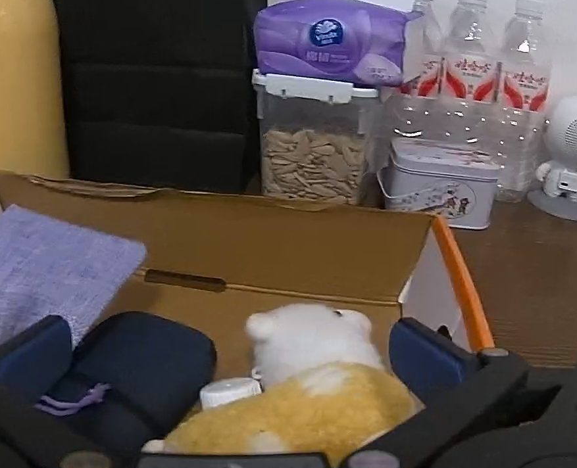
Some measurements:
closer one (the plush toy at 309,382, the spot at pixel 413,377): the spot at pixel 413,377
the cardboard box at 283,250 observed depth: 32.0 cm
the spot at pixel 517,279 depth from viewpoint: 37.7 cm
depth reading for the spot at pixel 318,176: 45.0 cm
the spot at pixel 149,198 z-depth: 31.4 cm
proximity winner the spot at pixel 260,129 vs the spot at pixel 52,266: the spot at pixel 52,266
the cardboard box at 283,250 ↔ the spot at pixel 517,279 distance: 20.5 cm
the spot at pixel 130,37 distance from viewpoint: 44.0 cm
